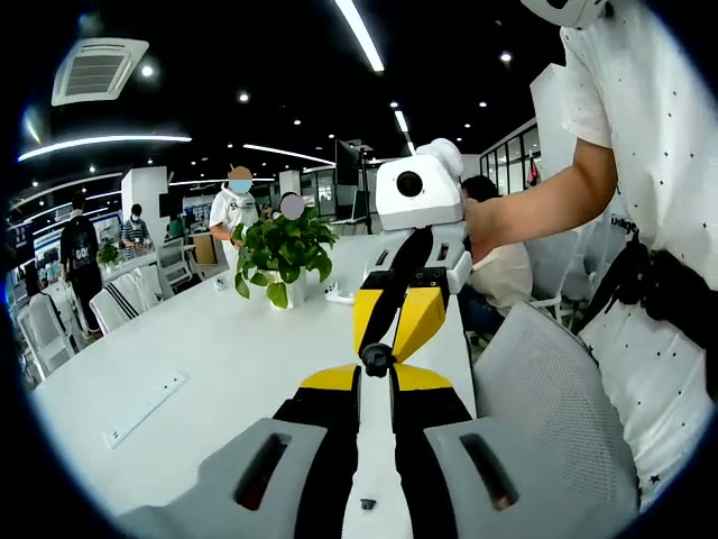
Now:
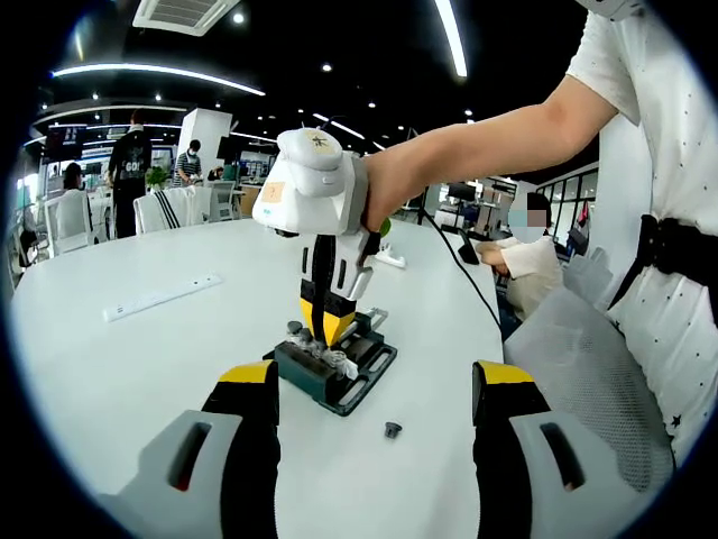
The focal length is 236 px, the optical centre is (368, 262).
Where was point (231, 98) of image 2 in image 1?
[161, 151]
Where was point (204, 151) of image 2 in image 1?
[146, 213]
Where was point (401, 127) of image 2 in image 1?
[331, 135]
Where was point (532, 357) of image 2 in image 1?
[502, 389]
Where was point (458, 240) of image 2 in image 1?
hidden
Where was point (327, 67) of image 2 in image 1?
[244, 97]
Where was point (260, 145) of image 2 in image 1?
[201, 188]
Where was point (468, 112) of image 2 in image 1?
[394, 104]
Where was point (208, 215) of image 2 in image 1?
[160, 293]
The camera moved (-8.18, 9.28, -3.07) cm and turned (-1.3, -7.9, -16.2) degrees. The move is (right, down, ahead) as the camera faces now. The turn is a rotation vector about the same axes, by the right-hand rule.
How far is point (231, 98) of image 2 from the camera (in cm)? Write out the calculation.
In image 1: (161, 151)
Lens distortion: too large to triangulate
Depth by eye ≈ 343.4 cm
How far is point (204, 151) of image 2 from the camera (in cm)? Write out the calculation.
In image 1: (146, 213)
Lens distortion: too large to triangulate
Depth by eye ≈ 383.2 cm
